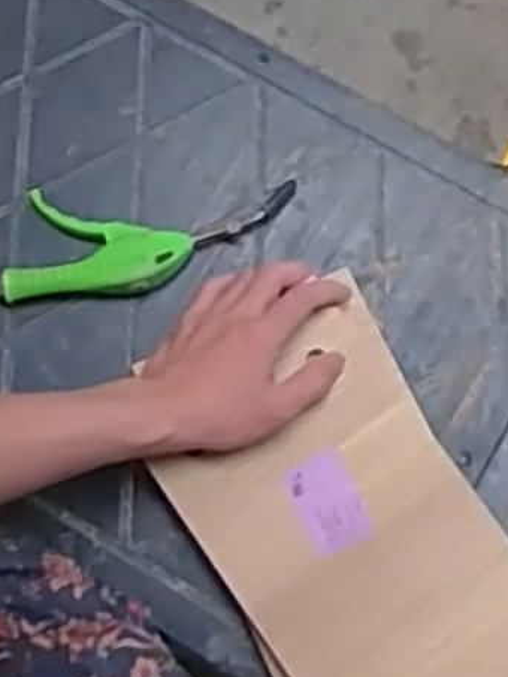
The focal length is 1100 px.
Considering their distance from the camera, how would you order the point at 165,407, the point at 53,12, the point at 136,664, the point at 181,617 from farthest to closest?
the point at 53,12, the point at 181,617, the point at 165,407, the point at 136,664

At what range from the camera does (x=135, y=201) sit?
2.612ft

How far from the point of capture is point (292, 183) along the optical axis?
0.786 m

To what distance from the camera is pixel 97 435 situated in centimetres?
63.7

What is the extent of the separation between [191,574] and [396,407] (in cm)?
17.6

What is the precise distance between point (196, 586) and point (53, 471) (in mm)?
162

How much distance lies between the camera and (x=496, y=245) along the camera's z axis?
775mm

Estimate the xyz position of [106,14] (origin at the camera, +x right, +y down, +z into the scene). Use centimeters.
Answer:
(-11.0, -24.4, 81.9)

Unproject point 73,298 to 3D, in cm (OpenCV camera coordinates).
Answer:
(-12.5, -2.9, 77.0)

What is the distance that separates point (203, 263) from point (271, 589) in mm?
232

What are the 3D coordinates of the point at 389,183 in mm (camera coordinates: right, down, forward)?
(98, -113, 790)

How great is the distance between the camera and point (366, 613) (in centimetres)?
69.6

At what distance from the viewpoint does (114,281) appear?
750 mm

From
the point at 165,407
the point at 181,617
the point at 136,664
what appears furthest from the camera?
the point at 181,617

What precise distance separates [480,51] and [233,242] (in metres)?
0.987

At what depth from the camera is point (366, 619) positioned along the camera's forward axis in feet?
2.283

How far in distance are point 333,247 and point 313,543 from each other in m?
0.211

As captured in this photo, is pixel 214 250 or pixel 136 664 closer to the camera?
pixel 136 664

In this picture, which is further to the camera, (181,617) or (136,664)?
(181,617)

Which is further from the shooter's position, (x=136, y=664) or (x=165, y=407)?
(x=165, y=407)

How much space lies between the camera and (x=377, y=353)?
0.734m

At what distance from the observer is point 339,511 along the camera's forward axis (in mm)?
709

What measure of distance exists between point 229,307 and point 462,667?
0.269 m
